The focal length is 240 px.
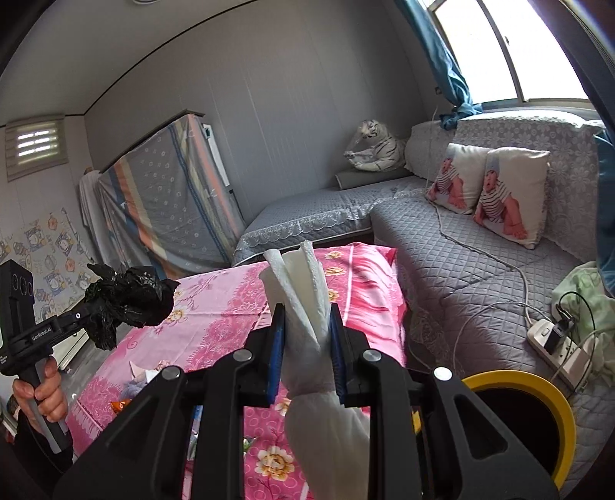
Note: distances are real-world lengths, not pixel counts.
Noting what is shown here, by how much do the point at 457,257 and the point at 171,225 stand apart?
236.7 centimetres

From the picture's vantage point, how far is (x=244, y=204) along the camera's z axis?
2.54m

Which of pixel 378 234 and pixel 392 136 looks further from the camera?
pixel 392 136

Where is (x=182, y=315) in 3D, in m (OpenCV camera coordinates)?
(-0.354, 0.187, 0.586)

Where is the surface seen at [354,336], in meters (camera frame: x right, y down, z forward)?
(0.019, 0.035, 0.091)

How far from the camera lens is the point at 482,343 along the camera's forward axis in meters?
0.38

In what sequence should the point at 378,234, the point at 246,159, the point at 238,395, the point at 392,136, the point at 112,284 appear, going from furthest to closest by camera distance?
the point at 246,159, the point at 392,136, the point at 378,234, the point at 112,284, the point at 238,395

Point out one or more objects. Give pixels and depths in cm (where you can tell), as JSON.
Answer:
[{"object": "white paper towel", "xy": [303, 303], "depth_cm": 10.5}, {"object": "yellow-rimmed bin", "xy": [538, 400]}]

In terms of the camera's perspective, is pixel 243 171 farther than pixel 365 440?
Yes

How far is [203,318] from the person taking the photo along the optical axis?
544 millimetres

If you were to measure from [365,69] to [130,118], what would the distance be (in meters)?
2.93

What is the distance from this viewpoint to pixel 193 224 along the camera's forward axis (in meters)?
2.08

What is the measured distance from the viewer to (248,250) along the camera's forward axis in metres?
1.64

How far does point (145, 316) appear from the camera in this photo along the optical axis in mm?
162

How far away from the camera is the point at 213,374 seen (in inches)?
2.56

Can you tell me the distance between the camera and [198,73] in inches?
75.47

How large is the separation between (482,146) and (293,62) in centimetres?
202.1

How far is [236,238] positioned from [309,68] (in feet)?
6.27
